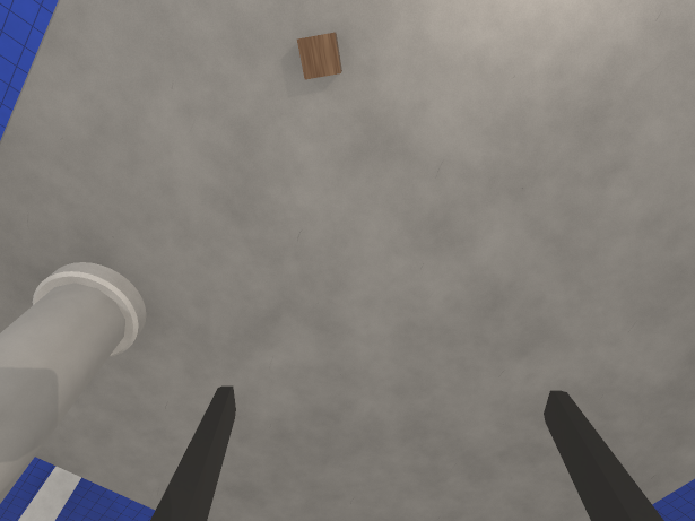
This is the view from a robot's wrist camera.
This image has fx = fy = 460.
How far is point (685, 281) away from the block at (320, 55)? Report lengths in metres. Digits only.
0.36
How far is point (257, 354) away from point (487, 428)? Report lengths in metres. Digits only.
0.25
How far is point (426, 123) away from point (678, 253)? Report lengths in metres. Digits only.
0.24
How far is point (276, 289) away from point (535, 460)? Report lengths in metres. Digits only.
0.34
